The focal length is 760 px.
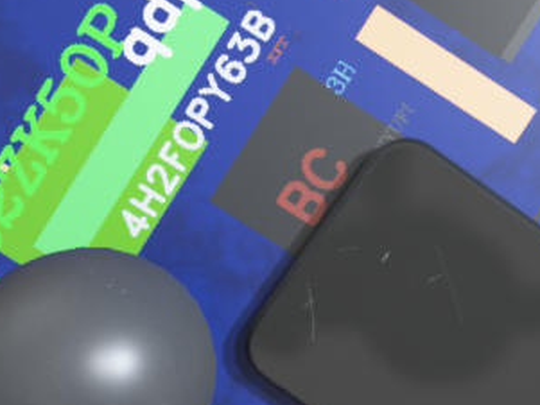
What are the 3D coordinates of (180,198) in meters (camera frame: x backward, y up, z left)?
(-0.202, 0.001, 0.023)

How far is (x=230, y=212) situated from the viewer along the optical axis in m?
0.201

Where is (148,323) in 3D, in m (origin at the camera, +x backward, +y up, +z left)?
(-0.159, -0.025, 0.025)

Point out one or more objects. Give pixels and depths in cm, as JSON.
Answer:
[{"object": "phone", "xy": [492, 348], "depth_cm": 18.7}, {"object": "ball", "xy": [79, 377], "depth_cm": 15.0}]

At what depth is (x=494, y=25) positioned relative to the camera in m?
0.190

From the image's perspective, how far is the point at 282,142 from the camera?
0.198 metres

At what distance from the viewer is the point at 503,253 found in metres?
0.185

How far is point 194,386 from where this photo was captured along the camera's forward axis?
16.4 centimetres

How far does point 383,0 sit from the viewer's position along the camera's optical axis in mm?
193

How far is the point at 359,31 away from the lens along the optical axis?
194mm

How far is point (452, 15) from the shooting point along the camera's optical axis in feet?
0.627
